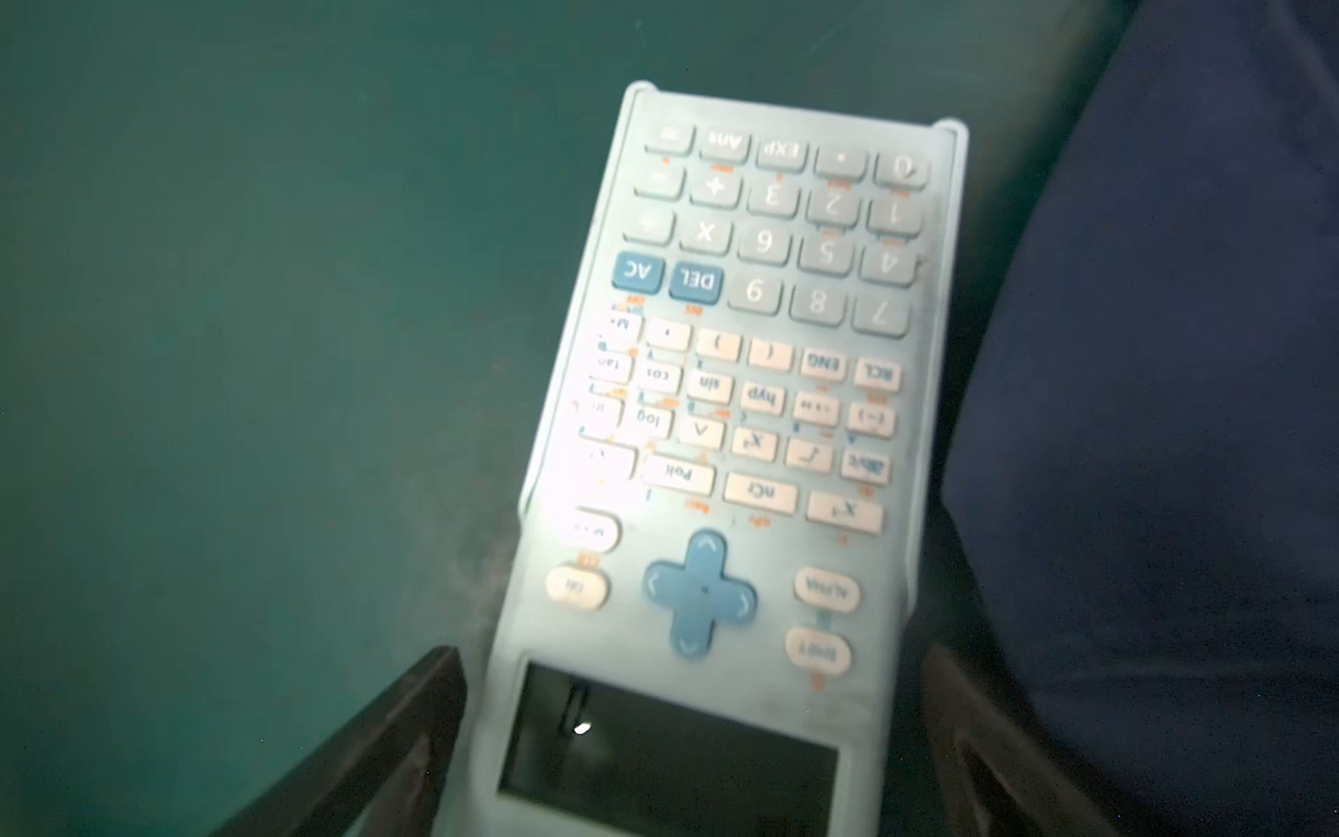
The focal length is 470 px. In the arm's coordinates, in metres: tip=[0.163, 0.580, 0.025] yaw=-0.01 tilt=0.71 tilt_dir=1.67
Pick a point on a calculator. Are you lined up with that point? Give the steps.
Calculator: pixel (723, 364)
Spot straight below the gripper: (671, 683)
Gap right in the image: about 0.011 m
Gap up in the image: about 0.060 m
Image right, in the arm's axes = (cos(yaw), sin(yaw)) = (cos(-0.01), sin(-0.01)) = (1.000, -0.010)
Image up, in the arm's axes = (-sin(yaw), cos(yaw)) = (0.010, 1.000)
Move = gap right * image right + gap up * image up = 0.011 * (1.000, -0.010) + 0.060 * (0.010, 1.000) = (0.012, 0.060) m
Goal = tip + move = (0.163, 0.580) + (0.012, 0.060) = (0.175, 0.640) m
Length of the move = sqrt(0.012^2 + 0.060^2) = 0.061 m
Lined up (within 0.02 m)? 0.061 >= 0.02, so no
